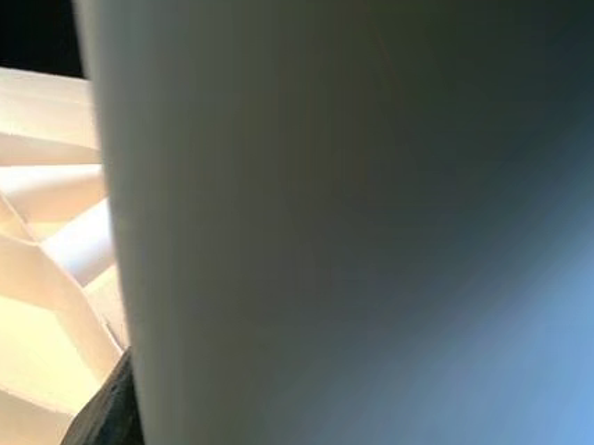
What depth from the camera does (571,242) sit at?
0.167 feet

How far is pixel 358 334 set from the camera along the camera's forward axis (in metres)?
0.05

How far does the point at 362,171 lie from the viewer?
0.05 m

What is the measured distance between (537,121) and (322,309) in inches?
0.96

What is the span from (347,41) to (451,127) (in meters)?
0.01

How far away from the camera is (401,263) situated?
1.99 inches

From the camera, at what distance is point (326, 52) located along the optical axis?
0.05 metres

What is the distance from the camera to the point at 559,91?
4.7 cm

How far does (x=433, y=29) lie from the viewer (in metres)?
0.04

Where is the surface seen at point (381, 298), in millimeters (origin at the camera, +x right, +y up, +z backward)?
(8, -7, -51)

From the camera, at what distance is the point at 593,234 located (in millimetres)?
51

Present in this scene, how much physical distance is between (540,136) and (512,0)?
1.1 cm

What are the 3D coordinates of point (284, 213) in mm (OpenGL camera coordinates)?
(-1, 1, -50)

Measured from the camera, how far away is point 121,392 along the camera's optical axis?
68mm

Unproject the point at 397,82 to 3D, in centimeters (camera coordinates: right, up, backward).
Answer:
(0.8, 1.1, -4.6)

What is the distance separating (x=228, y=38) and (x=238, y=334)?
0.03m
